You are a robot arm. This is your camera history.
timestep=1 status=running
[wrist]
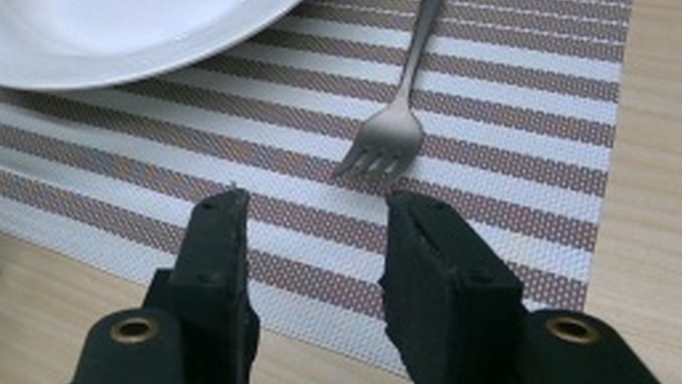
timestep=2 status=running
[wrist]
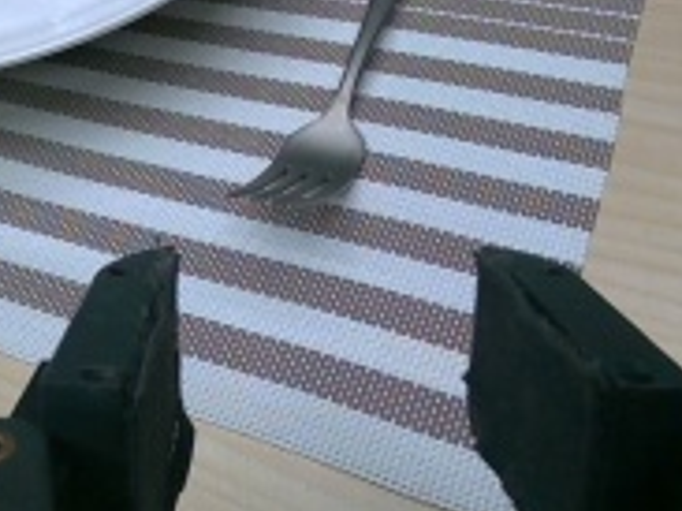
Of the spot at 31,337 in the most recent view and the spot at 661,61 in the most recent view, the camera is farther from the spot at 661,61 in the most recent view.
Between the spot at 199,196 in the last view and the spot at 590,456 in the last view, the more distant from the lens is the spot at 199,196 in the last view.
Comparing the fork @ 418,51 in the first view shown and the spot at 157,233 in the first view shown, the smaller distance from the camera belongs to the spot at 157,233 in the first view shown.
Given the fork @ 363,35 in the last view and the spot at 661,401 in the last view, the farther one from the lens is the fork @ 363,35 in the last view.
